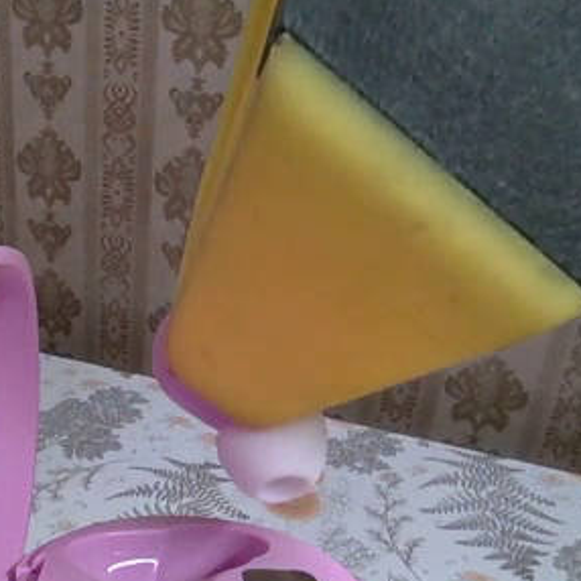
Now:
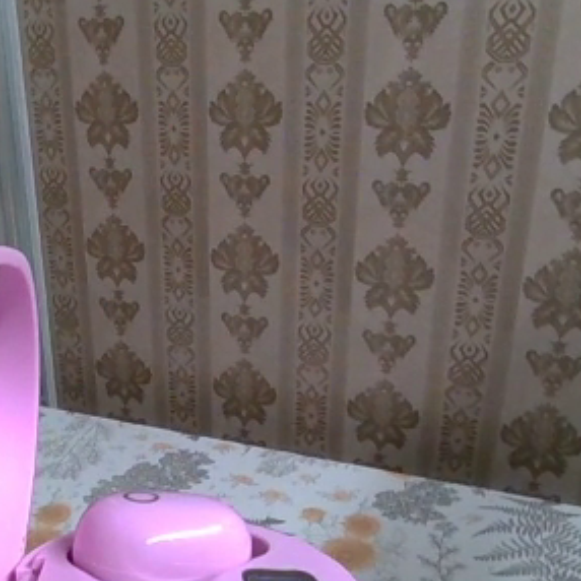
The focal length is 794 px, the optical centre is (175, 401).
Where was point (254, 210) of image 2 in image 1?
[205, 131]
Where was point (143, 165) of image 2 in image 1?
[85, 73]
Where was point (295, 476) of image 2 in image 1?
hidden
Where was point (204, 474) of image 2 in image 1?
[137, 413]
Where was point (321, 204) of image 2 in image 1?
hidden
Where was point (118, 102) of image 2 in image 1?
out of view
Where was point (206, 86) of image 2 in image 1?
out of view
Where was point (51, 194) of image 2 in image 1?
out of view
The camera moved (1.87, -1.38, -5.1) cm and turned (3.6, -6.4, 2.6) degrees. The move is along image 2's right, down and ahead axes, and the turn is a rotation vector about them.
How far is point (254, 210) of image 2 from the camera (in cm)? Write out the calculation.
Match in image 1: (205, 131)
Lens distortion: small
With the camera's turn undone = (205, 131) rotated by (-3.6, 6.4, -2.6) degrees = (282, 180)
Shift in y = 180 - 210 = -30 px
Pixels from centre = 180 - 401 = -221 px
Depth = (focal length * move down - pixels from centre * move ahead) / shift = (794 * (-1.38) - (-221) * (-5.1)) / (-30) = (-1095.72 - 1127.1) / (-30) = -2222.82 / (-30) = 74.1 cm
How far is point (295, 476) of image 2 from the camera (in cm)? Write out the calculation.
Match in image 1: hidden, so can't triangulate
Depth ≈ 69.9 cm
